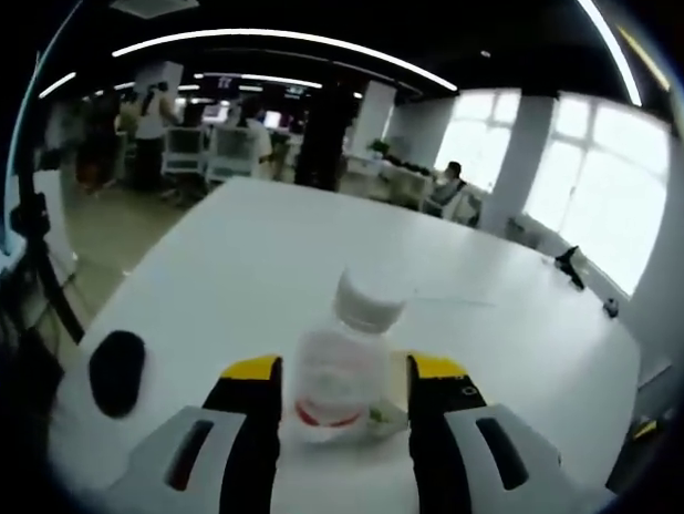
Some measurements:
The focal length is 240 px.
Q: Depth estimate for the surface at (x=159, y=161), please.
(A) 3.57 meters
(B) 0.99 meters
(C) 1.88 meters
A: C
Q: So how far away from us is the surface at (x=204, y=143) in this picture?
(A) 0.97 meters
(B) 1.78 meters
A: B
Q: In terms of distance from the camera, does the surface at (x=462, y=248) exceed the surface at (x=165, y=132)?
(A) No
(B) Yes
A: A
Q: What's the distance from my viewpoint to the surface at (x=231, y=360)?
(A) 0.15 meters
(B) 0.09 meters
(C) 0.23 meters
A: C
